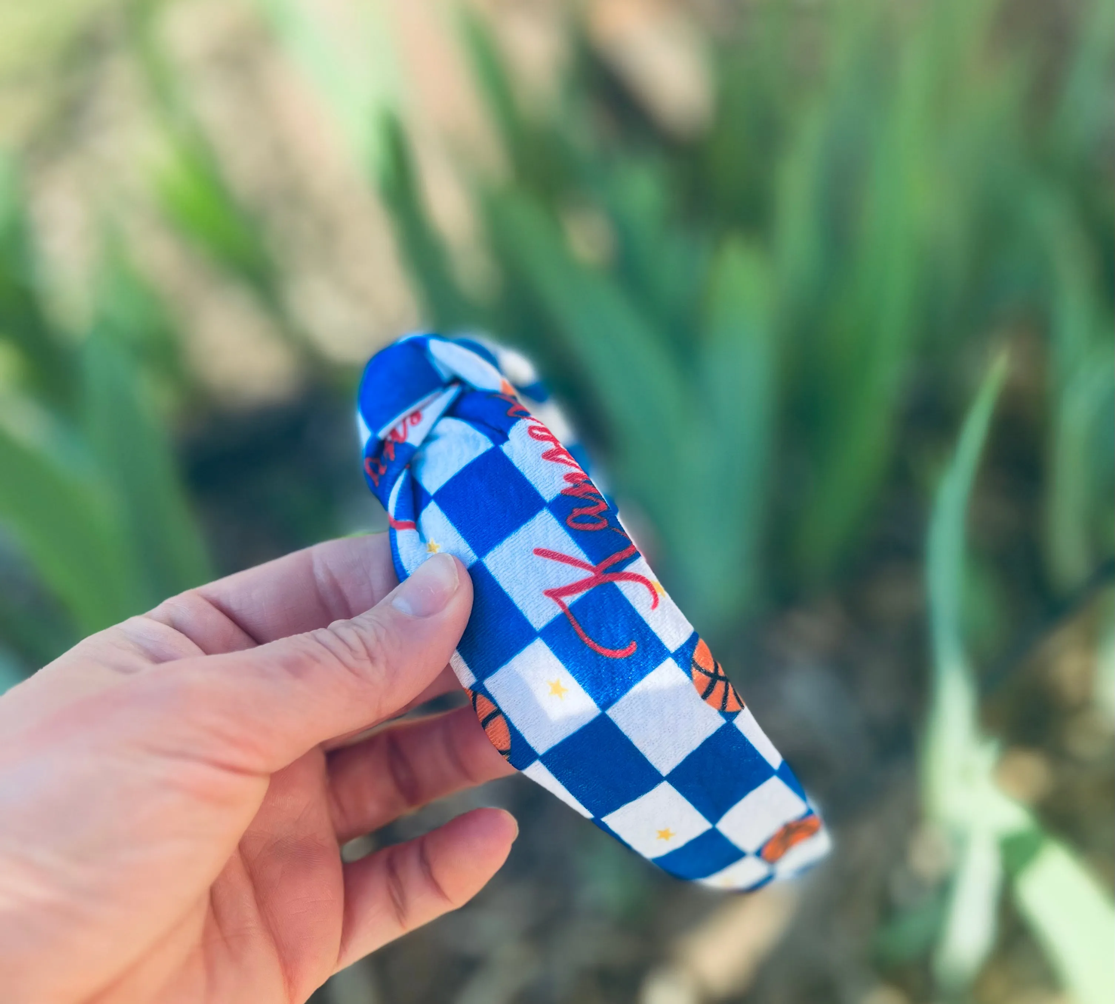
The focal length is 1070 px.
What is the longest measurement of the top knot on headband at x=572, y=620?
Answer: Roughly 135 mm.
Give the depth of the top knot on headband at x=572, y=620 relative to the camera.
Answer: Roughly 215 mm from the viewpoint.
